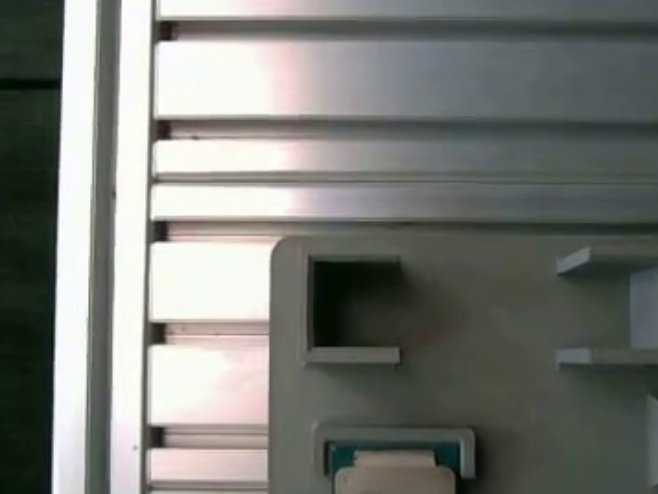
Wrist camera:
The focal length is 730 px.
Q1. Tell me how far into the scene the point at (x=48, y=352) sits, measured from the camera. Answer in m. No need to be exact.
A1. Seen from the camera, the point at (x=48, y=352) lies at a depth of 1.13 metres.

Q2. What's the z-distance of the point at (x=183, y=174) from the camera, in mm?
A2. Looking through the camera, the point at (x=183, y=174) is about 292 millimetres away.

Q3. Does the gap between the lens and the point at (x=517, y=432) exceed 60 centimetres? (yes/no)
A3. No

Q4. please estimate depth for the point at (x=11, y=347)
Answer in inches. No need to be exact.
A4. The z-distance from the camera to the point at (x=11, y=347) is 45 inches.

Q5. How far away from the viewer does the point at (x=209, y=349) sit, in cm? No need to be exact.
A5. The camera is separated from the point at (x=209, y=349) by 28 centimetres.

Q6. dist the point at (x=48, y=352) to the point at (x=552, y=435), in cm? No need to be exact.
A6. The point at (x=48, y=352) and the point at (x=552, y=435) are 101 centimetres apart.

